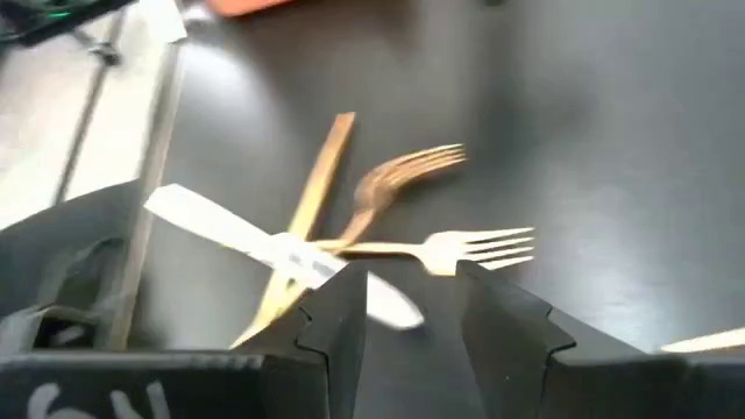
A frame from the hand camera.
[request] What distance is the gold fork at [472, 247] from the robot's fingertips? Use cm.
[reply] About 9.8cm.
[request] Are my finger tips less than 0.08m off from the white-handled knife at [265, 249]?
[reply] No.
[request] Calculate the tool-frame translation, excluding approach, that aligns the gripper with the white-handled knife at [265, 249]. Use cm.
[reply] Left: 8.2cm, then down: 5.2cm.
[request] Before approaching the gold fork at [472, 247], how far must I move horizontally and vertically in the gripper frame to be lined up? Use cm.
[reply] Right: 3.9cm, then down: 3.2cm.
